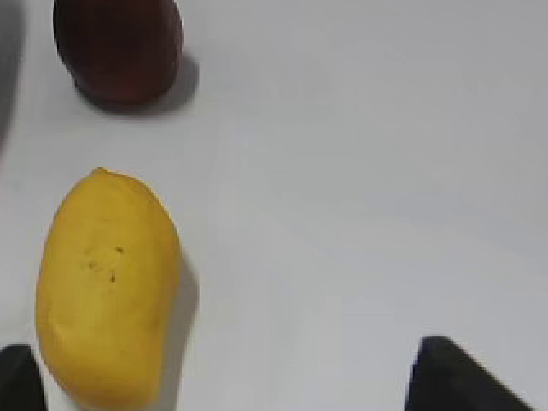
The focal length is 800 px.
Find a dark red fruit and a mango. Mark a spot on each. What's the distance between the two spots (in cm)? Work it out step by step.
Dark red fruit: pixel (117, 23), depth ≈ 45.0 cm
Mango: pixel (107, 289), depth ≈ 34.9 cm
Offset in the image plane ≈ 14.3 cm
Depth offset = 45.0 - 34.9 = 10.1 cm
Straight-line distance = √(offset in the image plane² + depth offset²) = √(14.3² + 10.1²) = 17.5 cm
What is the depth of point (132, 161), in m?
0.469
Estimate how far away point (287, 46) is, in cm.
52.8
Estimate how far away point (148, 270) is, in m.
0.359
